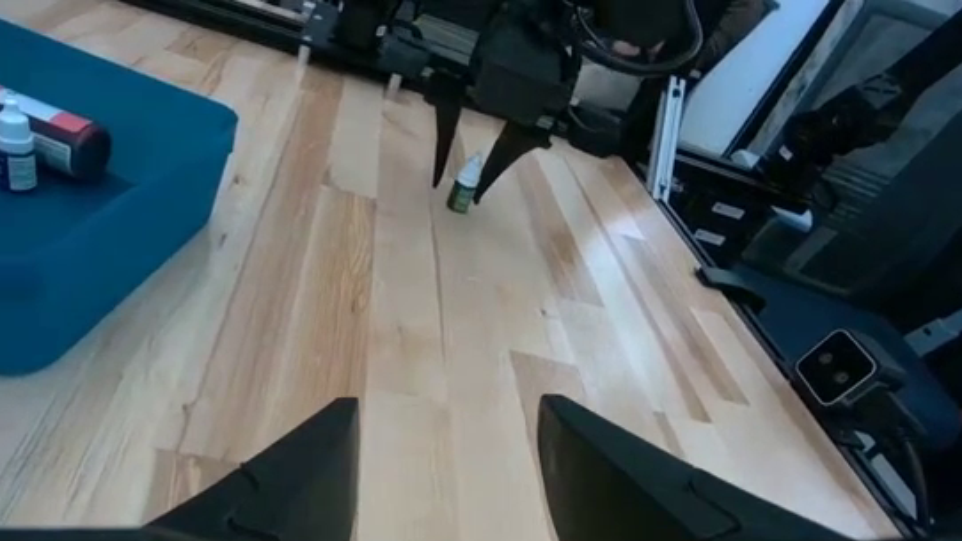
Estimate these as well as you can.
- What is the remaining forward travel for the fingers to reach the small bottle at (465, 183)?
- I'd say 0.376 meters.
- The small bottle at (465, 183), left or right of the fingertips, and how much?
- Approximately 0.040 meters to the right.
